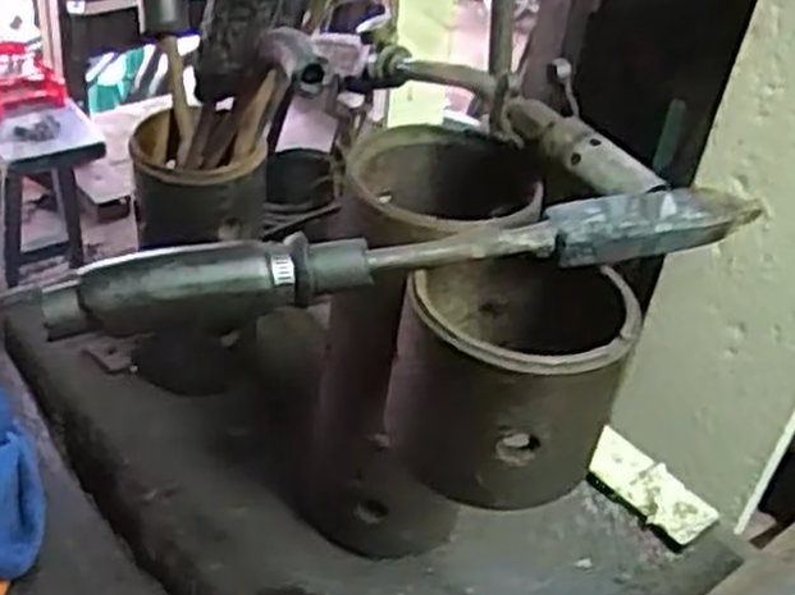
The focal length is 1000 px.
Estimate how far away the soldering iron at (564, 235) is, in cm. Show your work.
Edge pixels: (43, 301), (764, 212)
True size across the view ≈ 28.4 cm
Apparent size = sqrt((764 - 43)^2 + (301 - 212)^2) = 726 px
Distance = focal length * true size / apparent size = 1000 * 28.4 / 726 = 39.1 cm
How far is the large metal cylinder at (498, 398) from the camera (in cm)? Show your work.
Edge pixels: (388, 383), (621, 382)
True size across the view ≈ 9.5 cm
Apparent size = sqrt((621 - 388)^2 + (383 - 382)^2) = 233 px
Distance = focal length * true size / apparent size = 1000 * 9.5 / 233 = 40.8 cm
